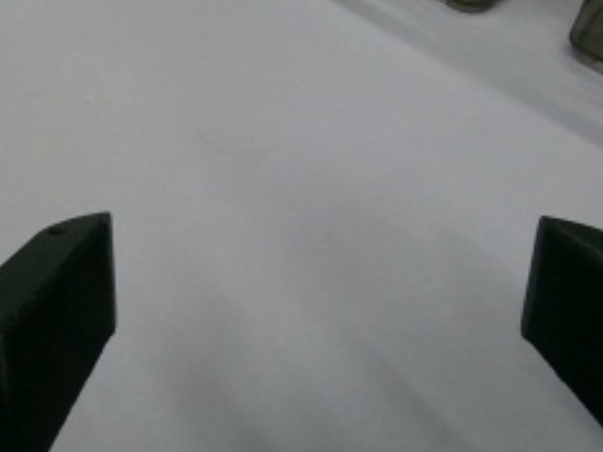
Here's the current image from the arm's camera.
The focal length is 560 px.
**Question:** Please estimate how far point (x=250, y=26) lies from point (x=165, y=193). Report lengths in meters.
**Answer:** roughly 0.089 m

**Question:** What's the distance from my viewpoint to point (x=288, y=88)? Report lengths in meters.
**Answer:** roughly 0.195 m

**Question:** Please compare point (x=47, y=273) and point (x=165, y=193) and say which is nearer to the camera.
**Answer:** point (x=47, y=273)

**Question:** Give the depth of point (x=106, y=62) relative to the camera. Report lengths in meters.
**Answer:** roughly 0.208 m

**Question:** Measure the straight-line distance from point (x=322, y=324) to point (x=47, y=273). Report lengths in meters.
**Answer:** roughly 0.081 m

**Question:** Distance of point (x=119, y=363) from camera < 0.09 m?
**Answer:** no

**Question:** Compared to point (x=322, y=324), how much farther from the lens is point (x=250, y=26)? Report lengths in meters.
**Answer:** roughly 0.078 m

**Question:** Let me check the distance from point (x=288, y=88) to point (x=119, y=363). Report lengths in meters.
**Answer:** roughly 0.109 m

